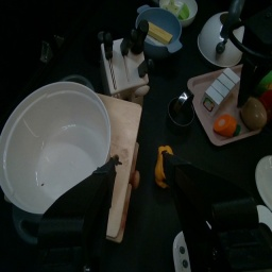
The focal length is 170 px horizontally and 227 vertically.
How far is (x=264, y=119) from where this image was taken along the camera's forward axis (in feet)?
1.341

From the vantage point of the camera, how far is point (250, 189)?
1.234ft

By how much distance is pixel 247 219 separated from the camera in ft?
0.179
